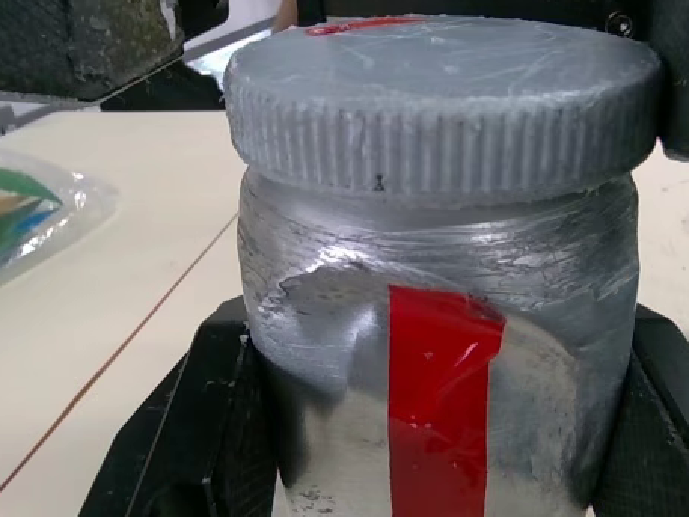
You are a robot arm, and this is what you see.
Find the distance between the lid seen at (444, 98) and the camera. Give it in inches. 2.0
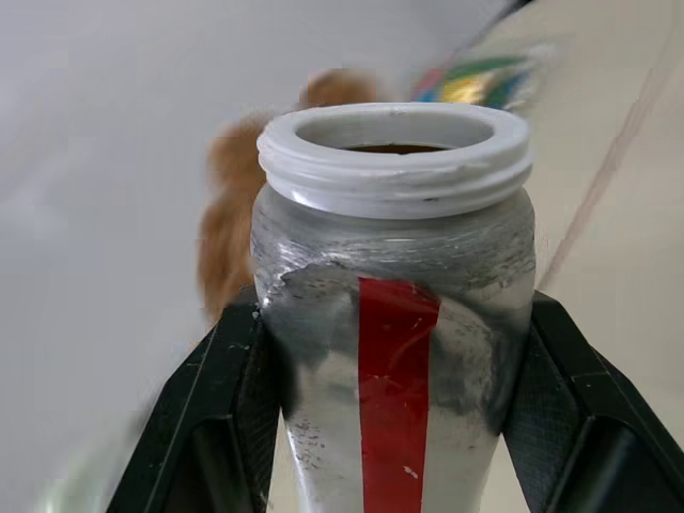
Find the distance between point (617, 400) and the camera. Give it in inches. 2.3
